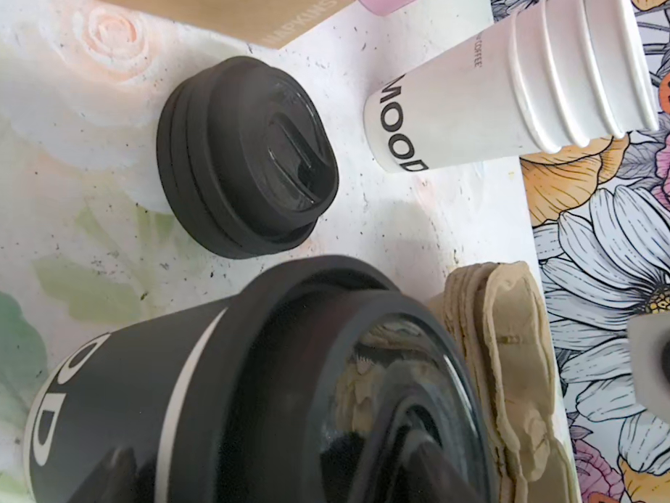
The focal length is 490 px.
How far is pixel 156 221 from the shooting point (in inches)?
7.93

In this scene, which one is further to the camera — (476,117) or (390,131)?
(390,131)

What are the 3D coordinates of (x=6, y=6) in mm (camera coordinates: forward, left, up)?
(158, 121, 84)

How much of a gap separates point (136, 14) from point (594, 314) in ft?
2.20

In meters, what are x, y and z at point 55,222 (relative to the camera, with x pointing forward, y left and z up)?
(0.166, 0.102, 0.010)

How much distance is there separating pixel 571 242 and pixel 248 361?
2.302 ft

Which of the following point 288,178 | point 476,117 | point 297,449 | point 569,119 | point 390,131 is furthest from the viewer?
point 390,131

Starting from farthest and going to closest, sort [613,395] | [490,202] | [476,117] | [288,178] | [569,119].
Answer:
[613,395] > [490,202] > [476,117] > [569,119] > [288,178]

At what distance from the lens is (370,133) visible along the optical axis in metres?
0.35

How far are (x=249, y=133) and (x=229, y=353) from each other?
0.13 metres

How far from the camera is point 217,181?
0.19 metres

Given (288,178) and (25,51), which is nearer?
(25,51)

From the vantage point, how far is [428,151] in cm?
33.7

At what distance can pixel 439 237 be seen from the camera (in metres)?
0.42

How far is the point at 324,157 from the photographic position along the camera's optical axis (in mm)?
243

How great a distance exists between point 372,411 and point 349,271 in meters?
0.03

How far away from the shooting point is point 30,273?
0.16 m

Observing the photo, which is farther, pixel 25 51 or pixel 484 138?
pixel 484 138

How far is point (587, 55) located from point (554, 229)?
0.49 metres

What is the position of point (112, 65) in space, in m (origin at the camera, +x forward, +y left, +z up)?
(0.192, 0.095, 0.074)

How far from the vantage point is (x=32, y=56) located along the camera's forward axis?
16.5 centimetres

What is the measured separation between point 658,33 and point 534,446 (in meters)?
0.57

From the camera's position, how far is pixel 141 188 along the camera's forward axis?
0.20 m
